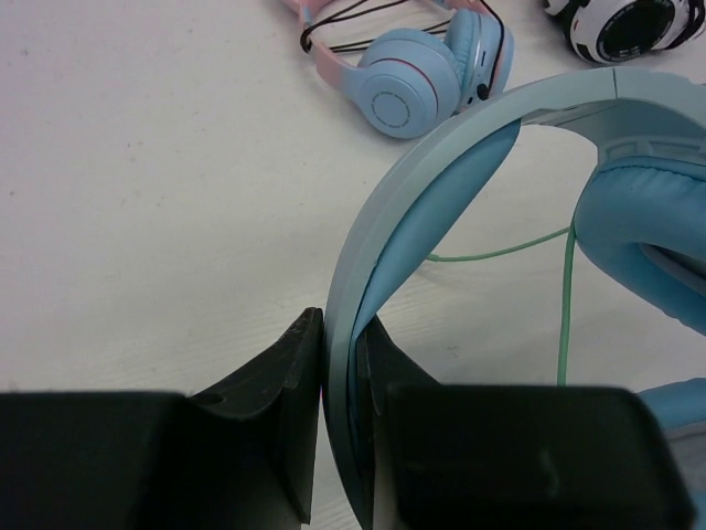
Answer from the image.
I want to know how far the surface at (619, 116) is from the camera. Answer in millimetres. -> 130 mm
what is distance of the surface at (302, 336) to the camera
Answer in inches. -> 4.5 in
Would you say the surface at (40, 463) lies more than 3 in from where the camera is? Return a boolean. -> false
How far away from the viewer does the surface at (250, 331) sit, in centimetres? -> 30.3 cm
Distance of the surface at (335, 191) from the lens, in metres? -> 0.352 m
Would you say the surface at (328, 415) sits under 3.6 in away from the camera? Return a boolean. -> false
